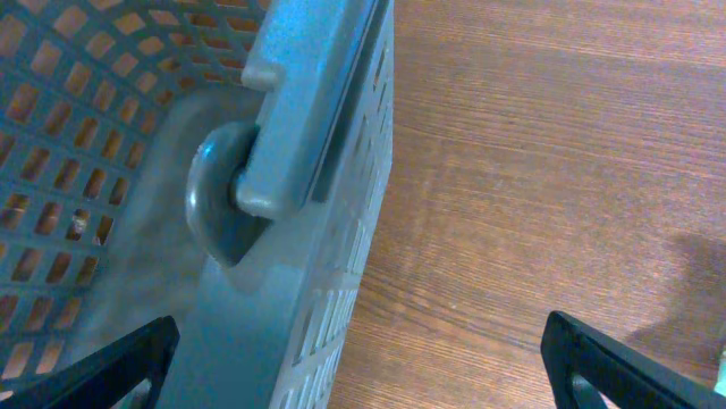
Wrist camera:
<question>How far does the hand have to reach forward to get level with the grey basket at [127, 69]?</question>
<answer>25.3cm more.</answer>
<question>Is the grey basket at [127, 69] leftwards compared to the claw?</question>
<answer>Yes.</answer>
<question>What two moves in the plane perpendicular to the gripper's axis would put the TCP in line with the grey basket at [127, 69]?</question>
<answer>You'd move 19.8cm left and 4.0cm up.</answer>
